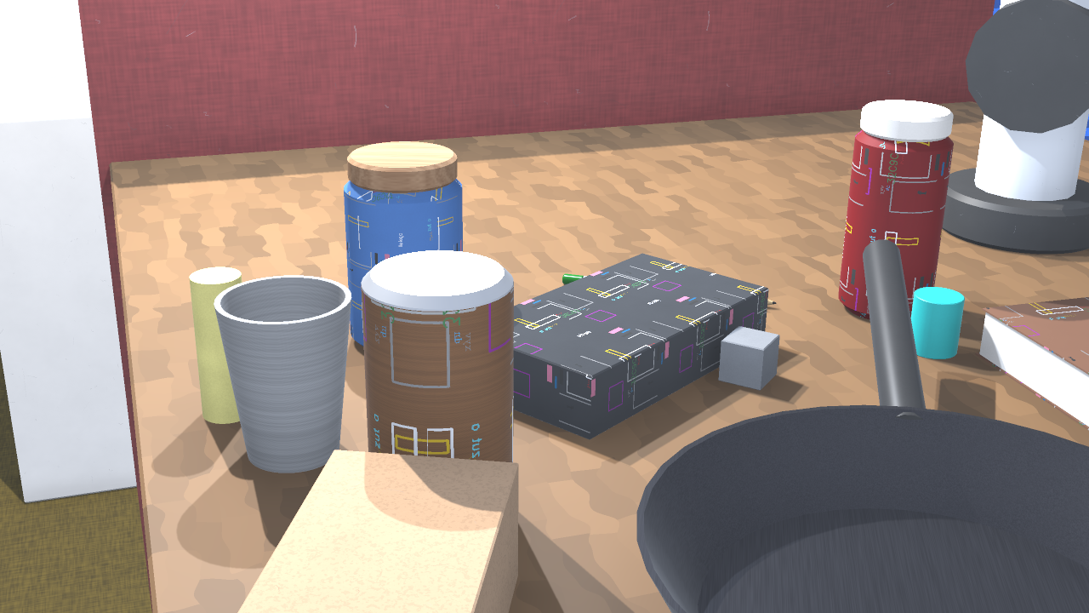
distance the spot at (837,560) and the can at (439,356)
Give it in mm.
197 mm
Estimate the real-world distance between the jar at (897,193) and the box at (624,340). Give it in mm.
216 mm
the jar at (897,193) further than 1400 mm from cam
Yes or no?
no
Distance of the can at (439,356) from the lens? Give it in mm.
524 mm
